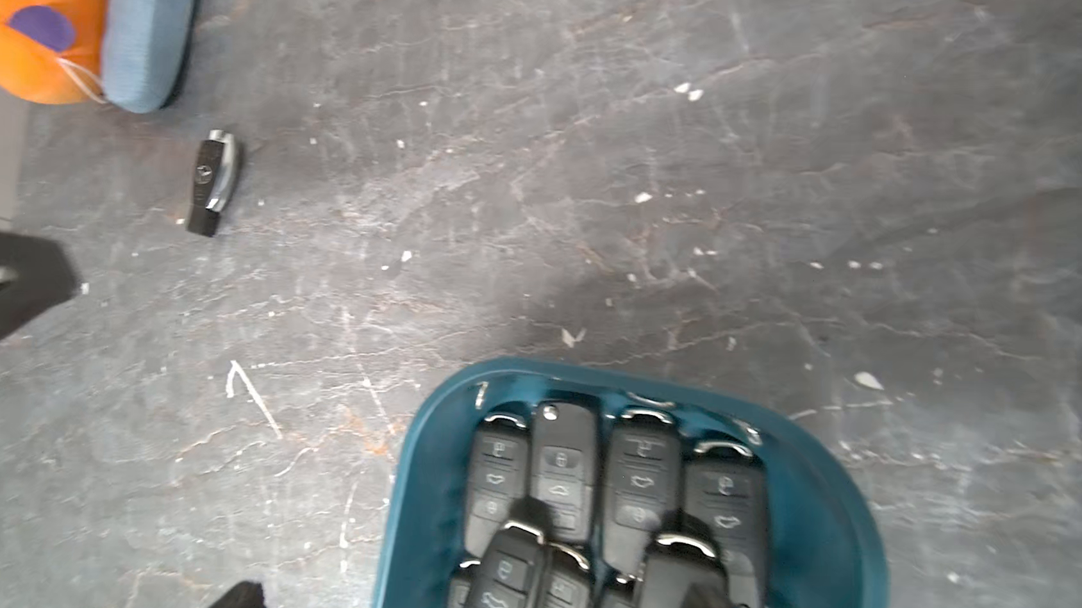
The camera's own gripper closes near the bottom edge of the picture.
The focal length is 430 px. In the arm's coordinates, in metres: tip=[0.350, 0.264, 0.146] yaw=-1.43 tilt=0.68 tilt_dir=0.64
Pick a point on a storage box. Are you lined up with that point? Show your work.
Storage box: pixel (832, 503)
Where the gripper would land if it went straight down: (570, 502)
Error right in the image: about 0.088 m
Error up in the image: about 0.014 m
Image right, in the arm's axes = (cos(yaw), sin(yaw)) = (cos(-1.43), sin(-1.43)) = (0.140, -0.990)
Image up, in the arm's axes = (-sin(yaw), cos(yaw)) = (0.990, 0.140)
Move = error right * image right + error up * image up = 0.088 * (0.140, -0.990) + 0.014 * (0.990, 0.140) = (0.026, -0.085) m
New position = tip + move = (0.350, 0.264) + (0.026, -0.085) = (0.376, 0.179) m
Distance to move = sqrt(0.026^2 + (-0.085)^2) = 0.089 m
Lined up (within 0.02 m)? 0.089 >= 0.02, so no
